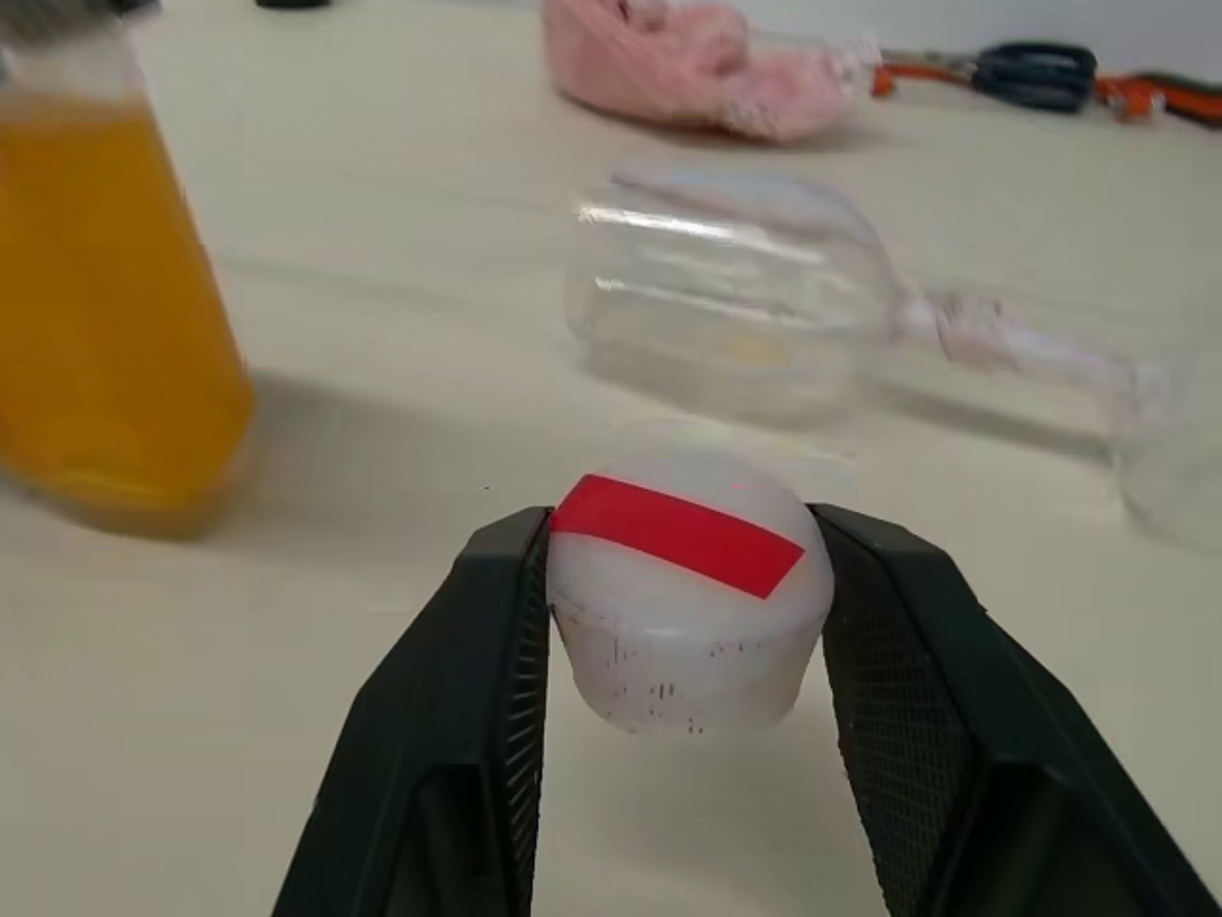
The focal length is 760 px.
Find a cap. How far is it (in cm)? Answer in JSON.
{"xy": [684, 585], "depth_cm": 8.1}
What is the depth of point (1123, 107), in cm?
50.8
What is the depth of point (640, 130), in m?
0.433
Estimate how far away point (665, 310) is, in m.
0.235
